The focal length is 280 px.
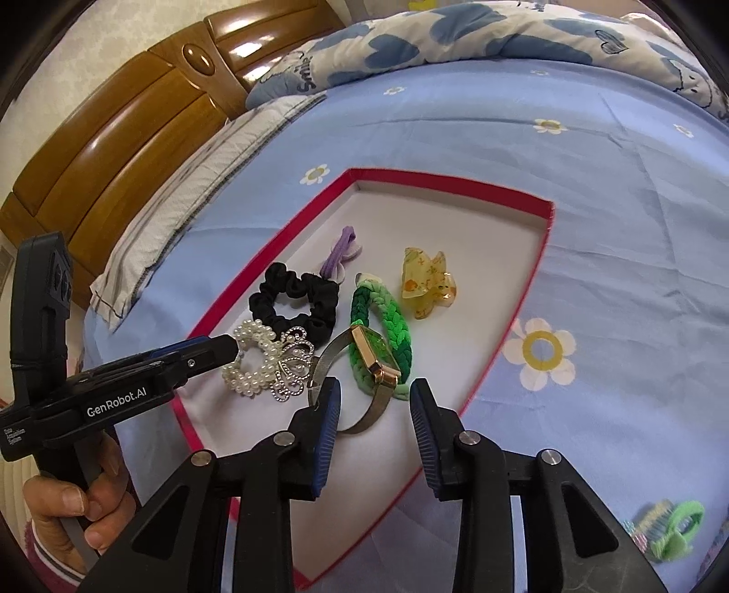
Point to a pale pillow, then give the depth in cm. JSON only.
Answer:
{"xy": [182, 201], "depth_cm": 44.2}

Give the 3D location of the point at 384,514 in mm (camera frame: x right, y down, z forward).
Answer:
(6, 87, 100)

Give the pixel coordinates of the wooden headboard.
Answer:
(113,137)

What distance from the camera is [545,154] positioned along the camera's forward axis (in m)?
0.22

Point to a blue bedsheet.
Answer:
(615, 219)

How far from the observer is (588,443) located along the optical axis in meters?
0.10

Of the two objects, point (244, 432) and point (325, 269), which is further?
point (325, 269)

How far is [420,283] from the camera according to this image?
0.550 ft

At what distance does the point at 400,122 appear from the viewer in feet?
1.15

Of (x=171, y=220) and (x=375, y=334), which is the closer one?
(x=375, y=334)

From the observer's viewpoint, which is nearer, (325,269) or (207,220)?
(325,269)

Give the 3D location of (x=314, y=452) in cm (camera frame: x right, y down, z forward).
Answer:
(-1.7, 4.2, 7.6)

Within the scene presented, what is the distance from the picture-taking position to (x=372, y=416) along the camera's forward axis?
14.3 centimetres

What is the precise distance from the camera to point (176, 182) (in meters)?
0.52

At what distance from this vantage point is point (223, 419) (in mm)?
186

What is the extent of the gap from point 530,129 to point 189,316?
18.27 inches

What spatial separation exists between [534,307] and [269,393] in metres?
0.19

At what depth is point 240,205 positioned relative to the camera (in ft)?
1.27

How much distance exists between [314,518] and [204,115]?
43.85 inches

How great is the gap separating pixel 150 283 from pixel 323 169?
1.188 ft
